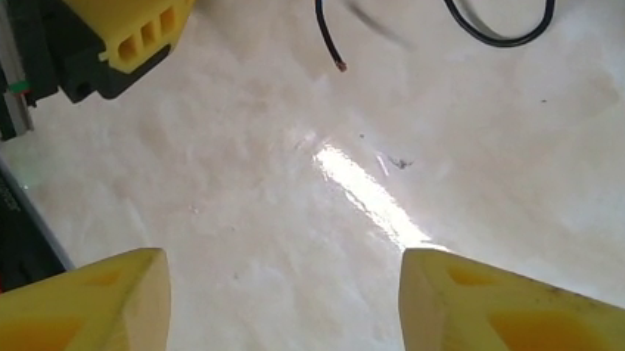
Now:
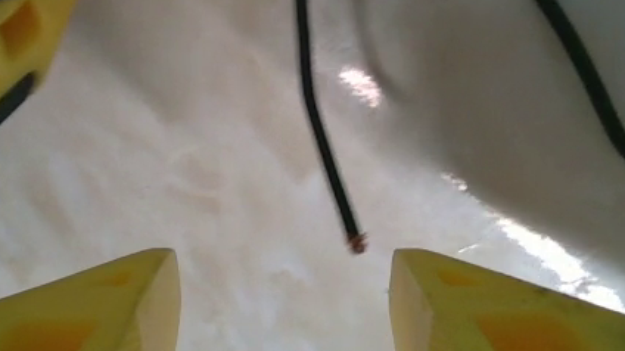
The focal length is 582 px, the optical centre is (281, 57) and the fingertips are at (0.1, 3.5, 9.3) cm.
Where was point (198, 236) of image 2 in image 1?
[252, 128]
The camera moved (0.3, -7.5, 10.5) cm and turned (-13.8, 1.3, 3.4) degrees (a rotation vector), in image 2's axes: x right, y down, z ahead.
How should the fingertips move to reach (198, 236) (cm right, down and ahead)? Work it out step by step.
Same point in image 1: (252, 128)
Lens distortion: small
Without the rotation = (252, 128) rotated by (13.8, -1.3, -3.4) degrees = (239, -11)
Disparity in y = -11 - 236 = -247 px
Pixels from centre = -11 - 57 = -68 px
Depth = (focal length * move down - pixels from centre * move ahead) / disparity = (582 * (-7.5) - (-68) * 10.5) / (-247) = (-4365 - (-714)) / (-247) = -3651 / (-247) = 14.8 cm
Right of the camera = (x - centre x) * depth / focal length = (198 - 281) * 14.8 / 582 = -2.1 cm
Down from the camera = (y - centre y) * depth / focal length = (236 - 57) * 14.8 / 582 = 4.6 cm
Offset = (right, down, depth) - fingertips = (-2.1, 4.6, 14.8) - (0.1, 3.5, 9.3) = (-2.2, 1.1, 5.5) cm
Between the fingers? no
